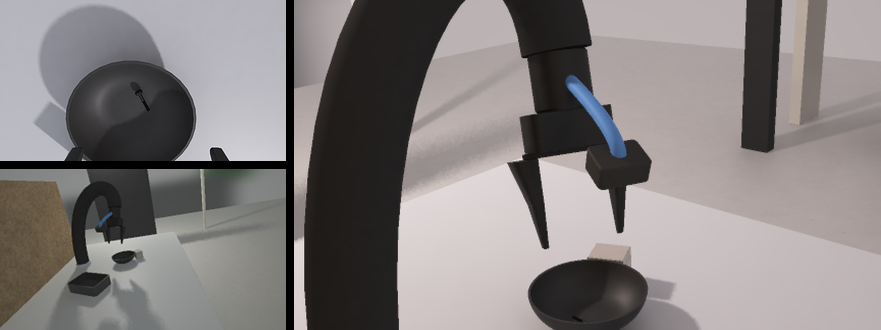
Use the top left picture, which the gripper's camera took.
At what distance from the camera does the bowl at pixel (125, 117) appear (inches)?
9.7 inches
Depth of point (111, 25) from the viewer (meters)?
0.214 meters
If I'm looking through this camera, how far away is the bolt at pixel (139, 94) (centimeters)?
22.7 centimeters
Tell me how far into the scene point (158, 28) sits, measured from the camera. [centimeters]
21.6 centimeters
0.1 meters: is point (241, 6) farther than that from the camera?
Yes
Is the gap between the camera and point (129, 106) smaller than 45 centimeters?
Yes
